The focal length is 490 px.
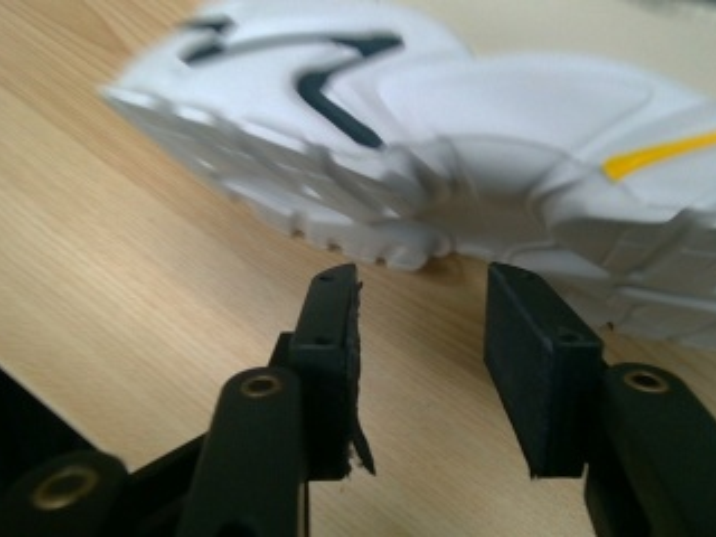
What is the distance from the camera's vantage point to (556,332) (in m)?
0.08

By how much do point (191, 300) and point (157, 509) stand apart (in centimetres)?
13.2

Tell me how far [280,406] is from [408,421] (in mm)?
112

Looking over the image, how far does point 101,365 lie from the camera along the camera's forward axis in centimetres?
19.2

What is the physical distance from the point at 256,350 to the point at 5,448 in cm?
11.6

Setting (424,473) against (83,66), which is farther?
(83,66)

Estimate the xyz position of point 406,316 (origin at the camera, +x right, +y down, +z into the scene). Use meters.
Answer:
(0.018, 0.017, 0.176)

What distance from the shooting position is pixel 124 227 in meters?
0.20

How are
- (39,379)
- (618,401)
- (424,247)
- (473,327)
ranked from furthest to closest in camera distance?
(39,379)
(473,327)
(424,247)
(618,401)

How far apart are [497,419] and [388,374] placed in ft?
0.13

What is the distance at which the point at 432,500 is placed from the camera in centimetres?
16.5

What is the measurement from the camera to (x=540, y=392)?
77 millimetres

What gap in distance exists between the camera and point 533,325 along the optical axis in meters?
0.08

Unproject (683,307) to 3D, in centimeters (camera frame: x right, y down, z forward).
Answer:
(8.1, 1.0, 11.6)

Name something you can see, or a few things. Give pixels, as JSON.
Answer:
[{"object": "sole", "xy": [491, 191]}]

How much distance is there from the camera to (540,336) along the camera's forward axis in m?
0.08

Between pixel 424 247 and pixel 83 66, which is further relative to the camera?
pixel 83 66

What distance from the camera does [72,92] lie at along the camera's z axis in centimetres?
21.5
